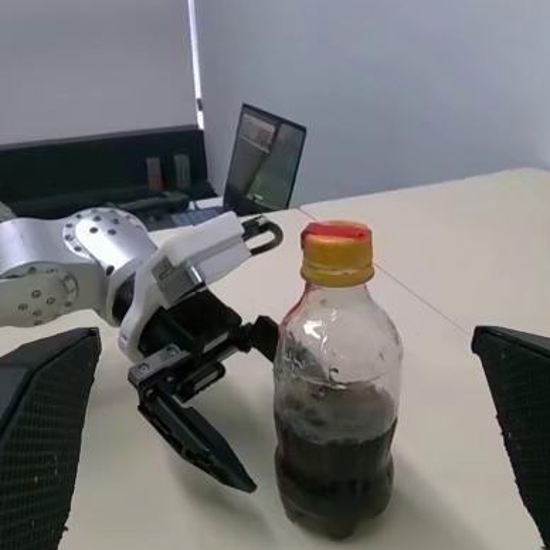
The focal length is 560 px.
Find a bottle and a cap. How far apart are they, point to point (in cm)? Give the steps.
Bottle: at (338, 366), depth ≈ 24.7 cm
Cap: at (338, 248), depth ≈ 23.5 cm
Gap across the image ≈ 5.1 cm
Depth gap = 24.7 - 23.5 = 1.2 cm
Distance = √(gap across the image² + depth gap²) = √(5.1² + 1.2²) = 5.2 cm
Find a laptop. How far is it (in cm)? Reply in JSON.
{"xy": [268, 149], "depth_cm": 92.7}
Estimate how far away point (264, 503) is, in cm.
30.2
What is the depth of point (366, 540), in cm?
27.9
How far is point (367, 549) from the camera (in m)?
0.274
